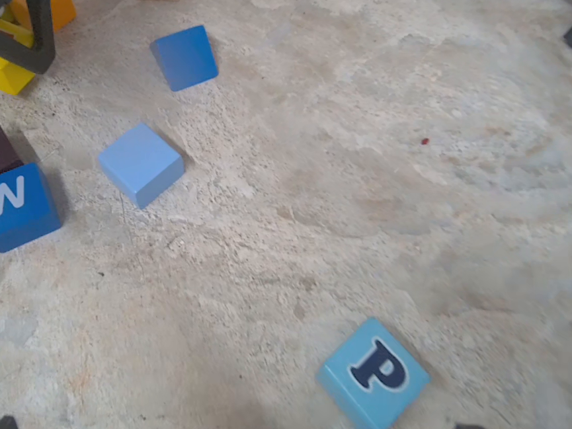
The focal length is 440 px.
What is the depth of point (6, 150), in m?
0.226
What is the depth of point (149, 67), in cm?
27.7
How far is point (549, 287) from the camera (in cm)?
20.1
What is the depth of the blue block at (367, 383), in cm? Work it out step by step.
Physical size ≈ 3.1 cm
Edges: (342, 409), (403, 348)
Size in pixels = √((403 - 342)² + (409 - 348)²) = 86 px
Distance from the camera = focal length × physical size / size in pixels = 440 × 3.1 / 86 = 15.9 cm
